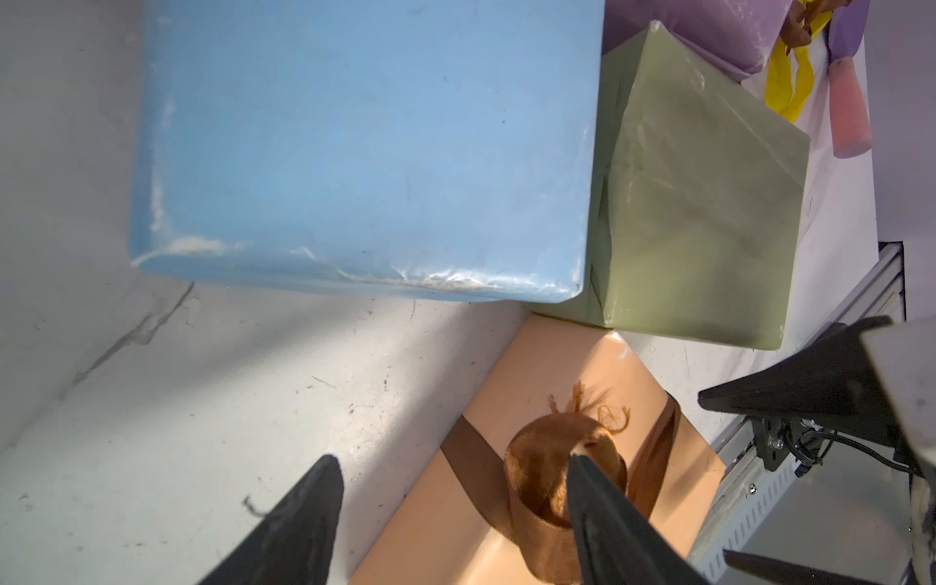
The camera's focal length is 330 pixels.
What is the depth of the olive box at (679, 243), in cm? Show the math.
True size ~ 13.0 cm
Edge pixels: (652, 335), (729, 78)
Apparent size = sqrt((729 - 652)**2 + (335 - 78)**2) = 268 px
Depth = focal length * true size / apparent size = 330 * 13.0 / 268 = 16.0 cm
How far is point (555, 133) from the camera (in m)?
0.112
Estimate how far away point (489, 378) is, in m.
0.195
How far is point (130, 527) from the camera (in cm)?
13.2
